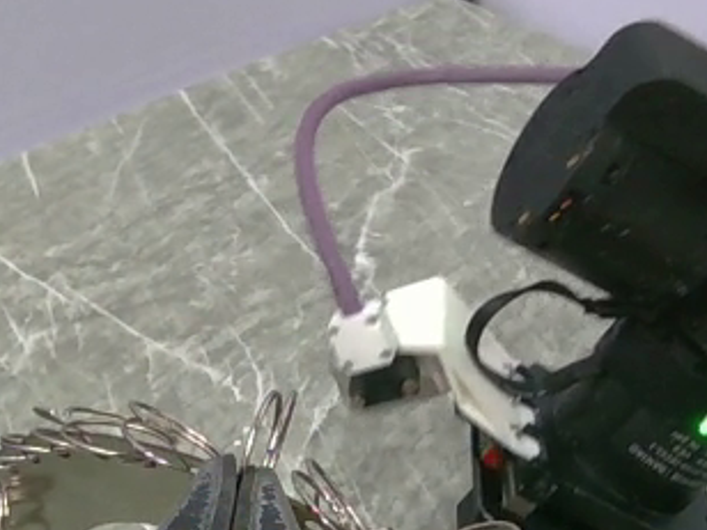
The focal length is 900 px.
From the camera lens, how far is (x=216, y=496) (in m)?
0.121

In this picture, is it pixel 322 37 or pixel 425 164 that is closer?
pixel 425 164

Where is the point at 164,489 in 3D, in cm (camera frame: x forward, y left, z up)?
(16.1, 3.5, -4.2)

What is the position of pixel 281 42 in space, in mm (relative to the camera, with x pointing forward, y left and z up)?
(837, 67, 198)

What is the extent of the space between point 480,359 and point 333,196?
35.6cm

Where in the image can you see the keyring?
[67, 494]

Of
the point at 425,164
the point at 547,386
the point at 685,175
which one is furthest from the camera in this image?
the point at 425,164

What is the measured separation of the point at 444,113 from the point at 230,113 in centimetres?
17.5

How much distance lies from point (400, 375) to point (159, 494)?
15.7 cm

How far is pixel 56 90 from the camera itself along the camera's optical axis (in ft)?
2.279

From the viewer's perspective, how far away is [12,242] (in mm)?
605

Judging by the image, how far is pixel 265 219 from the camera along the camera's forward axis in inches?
25.18

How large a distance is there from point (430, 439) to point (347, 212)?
0.214m

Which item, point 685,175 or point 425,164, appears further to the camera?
point 425,164

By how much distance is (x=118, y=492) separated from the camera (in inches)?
6.48

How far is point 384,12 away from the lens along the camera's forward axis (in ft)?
2.997

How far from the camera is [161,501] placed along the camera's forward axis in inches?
6.42

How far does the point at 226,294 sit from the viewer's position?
573mm
